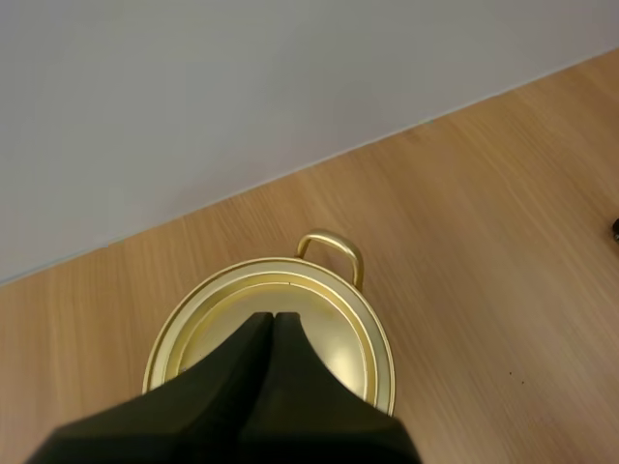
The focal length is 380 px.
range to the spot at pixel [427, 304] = 32.7 cm
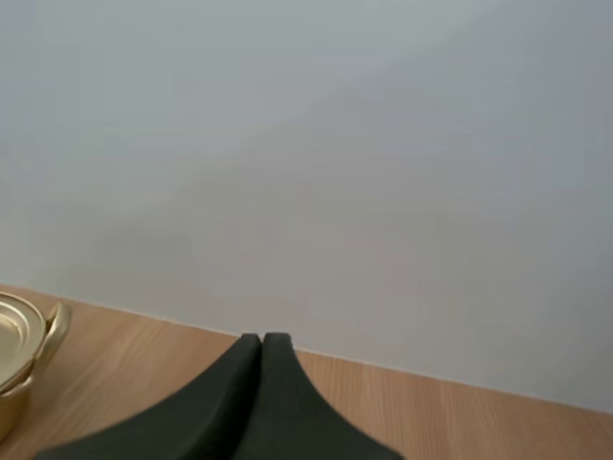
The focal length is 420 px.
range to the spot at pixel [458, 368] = 44.8 cm
